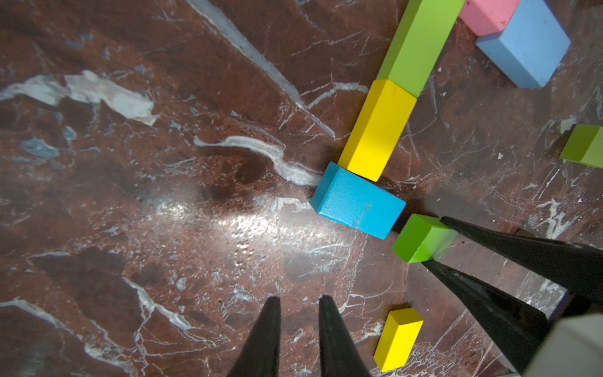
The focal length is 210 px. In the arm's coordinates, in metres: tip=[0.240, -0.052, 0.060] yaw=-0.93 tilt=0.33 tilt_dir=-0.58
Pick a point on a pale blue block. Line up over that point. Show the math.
Pale blue block: pixel (348, 199)
Going straight down, the gripper lands at: (276, 241)
Error right in the image ≈ 0.043 m
Error up in the image ≈ 0.029 m
Image right, in the arm's axes = (cos(yaw), sin(yaw)) = (cos(-0.93), sin(-0.93)) = (0.598, -0.802)
Image up, in the arm's axes = (-sin(yaw), cos(yaw)) = (0.802, 0.598)
Move = error right × image right + error up × image up = 0.043 × (0.598, -0.802) + 0.029 × (0.802, 0.598) = (0.049, -0.017) m
New position = tip + move = (0.240, -0.052) + (0.049, -0.017) = (0.289, -0.069) m
Length of the move = √(0.049² + (-0.017)²) = 0.052 m
Lined up before moving (within 0.02 m)? 0.052 ≥ 0.02, so no
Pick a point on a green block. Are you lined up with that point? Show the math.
Green block: pixel (428, 20)
Going straight down, the gripper lands at: (276, 241)
Error right in the image ≈ 0.081 m
Error up in the image ≈ 0.118 m
Image right, in the arm's axes = (cos(yaw), sin(yaw)) = (cos(-0.93), sin(-0.93)) = (0.598, -0.802)
Image up, in the arm's axes = (-sin(yaw), cos(yaw)) = (0.802, 0.598)
Move = error right × image right + error up × image up = 0.081 × (0.598, -0.802) + 0.118 × (0.802, 0.598) = (0.143, 0.006) m
New position = tip + move = (0.240, -0.052) + (0.143, 0.006) = (0.383, -0.046) m
Length of the move = √(0.143² + 0.006²) = 0.143 m
Lined up (within 0.02 m)? 0.143 ≥ 0.02, so no
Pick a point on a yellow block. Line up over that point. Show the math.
Yellow block: pixel (390, 102)
Going straight down, the gripper lands at: (276, 241)
Error right in the image ≈ 0.065 m
Error up in the image ≈ 0.081 m
Image right, in the arm's axes = (cos(yaw), sin(yaw)) = (cos(-0.93), sin(-0.93)) = (0.598, -0.802)
Image up, in the arm's axes = (-sin(yaw), cos(yaw)) = (0.802, 0.598)
Move = error right × image right + error up × image up = 0.065 × (0.598, -0.802) + 0.081 × (0.802, 0.598) = (0.104, -0.004) m
New position = tip + move = (0.240, -0.052) + (0.104, -0.004) = (0.344, -0.056) m
Length of the move = √(0.104² + (-0.004)²) = 0.104 m
Lined up before moving (within 0.02 m)? 0.104 ≥ 0.02, so no
